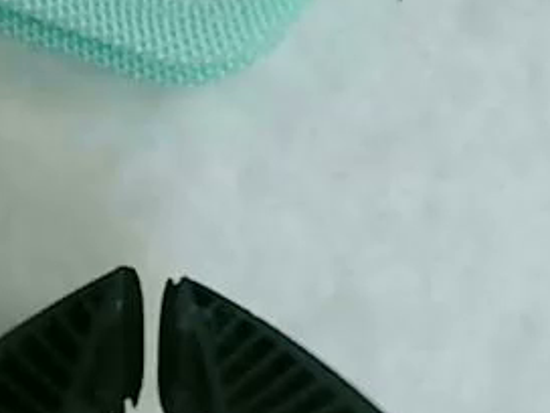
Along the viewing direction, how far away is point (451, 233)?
18.6 centimetres
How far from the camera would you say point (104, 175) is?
16.6 centimetres
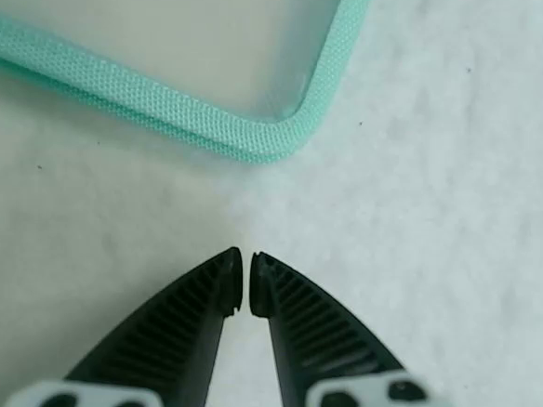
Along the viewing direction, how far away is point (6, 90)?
15.6 centimetres
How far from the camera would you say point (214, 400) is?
16.3 centimetres
